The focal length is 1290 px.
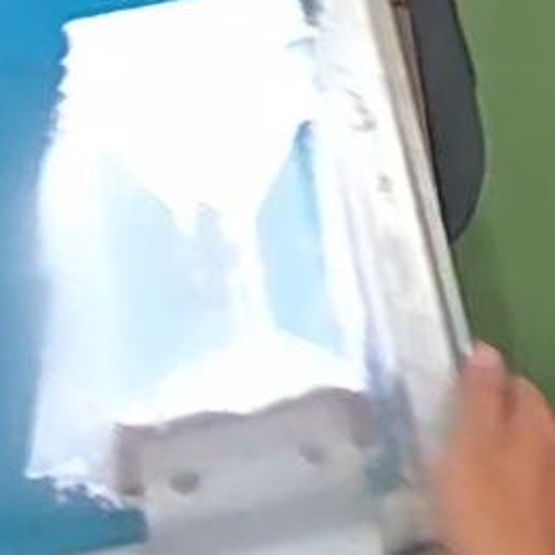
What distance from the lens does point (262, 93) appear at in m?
0.711

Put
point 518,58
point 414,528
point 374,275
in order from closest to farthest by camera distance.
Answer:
point 414,528
point 374,275
point 518,58

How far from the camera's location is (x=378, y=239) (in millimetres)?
661

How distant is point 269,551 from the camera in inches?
22.50

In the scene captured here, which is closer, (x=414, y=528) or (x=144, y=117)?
(x=414, y=528)

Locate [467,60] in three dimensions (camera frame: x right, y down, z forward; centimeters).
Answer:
(11.1, -12.7, 74.1)

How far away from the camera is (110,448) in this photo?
63.3 cm

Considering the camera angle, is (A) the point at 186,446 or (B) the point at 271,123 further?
(B) the point at 271,123

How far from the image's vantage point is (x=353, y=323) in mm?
656

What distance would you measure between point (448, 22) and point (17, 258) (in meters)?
0.281

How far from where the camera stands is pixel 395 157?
669 mm

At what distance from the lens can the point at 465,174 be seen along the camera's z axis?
0.725 m

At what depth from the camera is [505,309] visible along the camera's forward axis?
703mm

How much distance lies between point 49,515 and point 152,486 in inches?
2.43

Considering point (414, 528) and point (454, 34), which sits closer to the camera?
point (414, 528)

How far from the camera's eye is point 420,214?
0.655 metres

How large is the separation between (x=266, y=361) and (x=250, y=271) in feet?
0.169

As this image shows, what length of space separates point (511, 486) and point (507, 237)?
19.6cm

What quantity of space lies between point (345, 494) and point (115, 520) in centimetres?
11.5

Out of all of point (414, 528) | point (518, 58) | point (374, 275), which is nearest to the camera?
point (414, 528)

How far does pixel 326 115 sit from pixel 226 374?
0.516 feet

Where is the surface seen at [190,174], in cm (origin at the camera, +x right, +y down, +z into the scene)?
(-4.6, -5.5, 69.6)

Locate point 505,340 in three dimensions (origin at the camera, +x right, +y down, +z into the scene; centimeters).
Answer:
(12.4, 3.5, 69.7)
